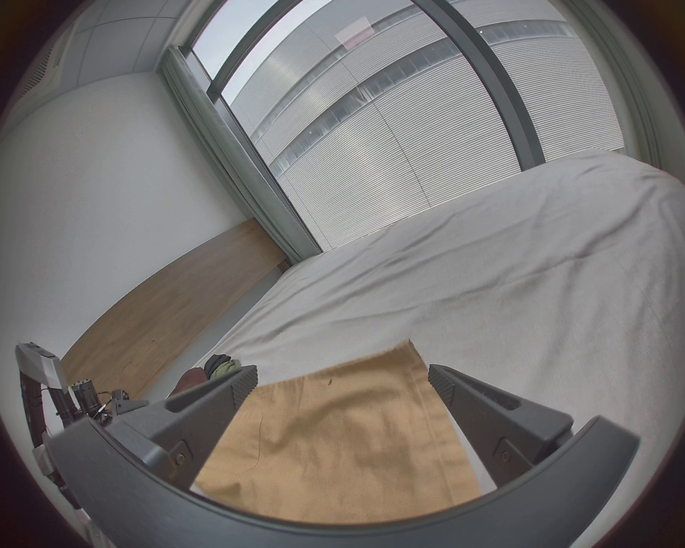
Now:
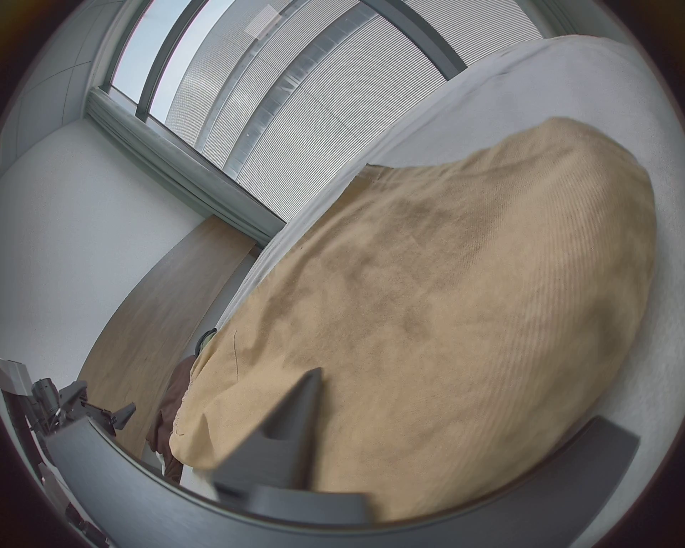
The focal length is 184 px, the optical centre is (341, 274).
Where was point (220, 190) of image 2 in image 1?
[267, 200]
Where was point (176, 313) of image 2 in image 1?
[194, 307]
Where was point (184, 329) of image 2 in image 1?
[197, 324]
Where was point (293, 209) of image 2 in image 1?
[330, 236]
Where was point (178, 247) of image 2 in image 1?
[212, 242]
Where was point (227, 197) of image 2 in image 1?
[272, 208]
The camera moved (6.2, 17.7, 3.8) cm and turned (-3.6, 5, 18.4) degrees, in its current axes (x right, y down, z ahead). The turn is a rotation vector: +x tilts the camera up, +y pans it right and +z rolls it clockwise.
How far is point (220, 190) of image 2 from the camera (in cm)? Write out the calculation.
Match in image 1: (267, 200)
Lens distortion: too large to triangulate
Depth ~ 99.8 cm
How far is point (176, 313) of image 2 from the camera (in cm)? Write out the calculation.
Match in image 1: (194, 307)
Lens distortion: too large to triangulate
Depth ~ 71.1 cm
